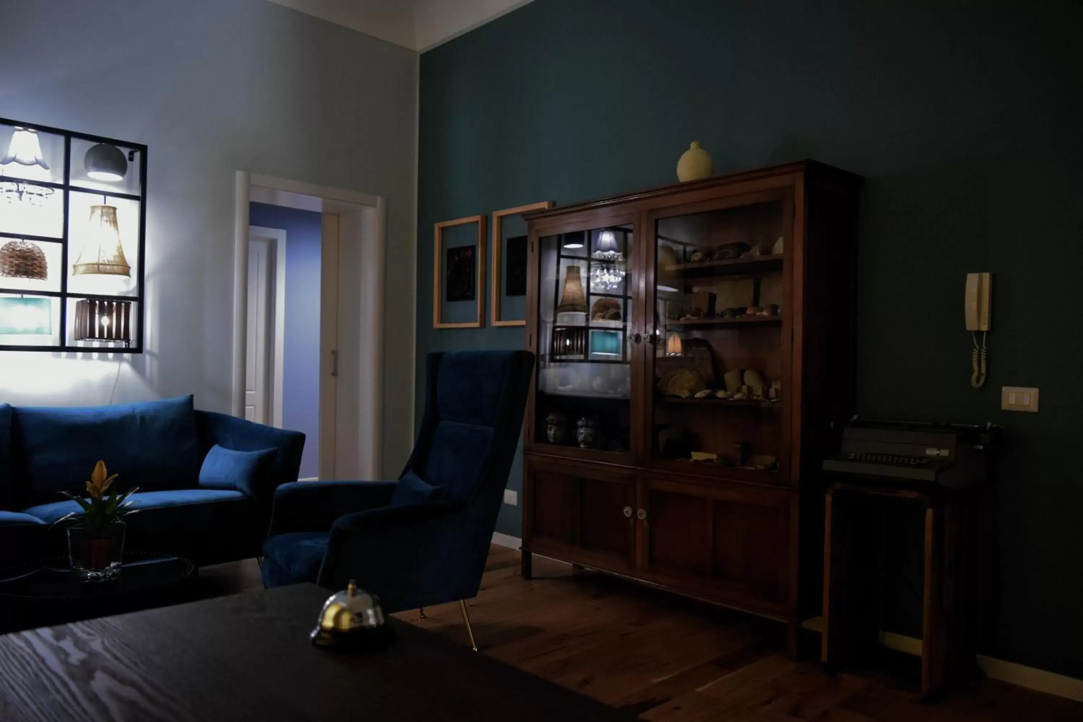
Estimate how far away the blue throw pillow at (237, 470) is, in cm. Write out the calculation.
Edge pixels: (201, 467), (273, 467)
Real span ≈ 33.7 cm
Span in pixels = 273 − 201 = 72 px
Focal length ≈ 810 px
Distance = focal length × real span / span in pixels = 810 × 33.7 / 72 = 379.1 cm
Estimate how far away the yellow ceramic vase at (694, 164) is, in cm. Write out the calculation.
Edge pixels: (694, 141), (694, 180)
Real span ≈ 17.0 cm
Span in pixels = 180 − 141 = 39 px
Distance = focal length × real span / span in pixels = 810 × 17.0 / 39 = 353.1 cm
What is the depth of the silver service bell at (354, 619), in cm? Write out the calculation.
Edge pixels: (310, 633), (388, 633)
Real span ≈ 13.7 cm
Span in pixels = 388 − 310 = 78 px
Distance = focal length × real span / span in pixels = 810 × 13.7 / 78 = 142.3 cm
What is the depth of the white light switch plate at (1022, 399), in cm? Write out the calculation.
Edge pixels: (1001, 398), (1038, 400)
Real span ≈ 12.9 cm
Span in pixels = √((1038 − 1001)² + (400 − 398)²) = 37 px
Distance = focal length × real span / span in pixels = 810 × 12.9 / 37 = 282.4 cm
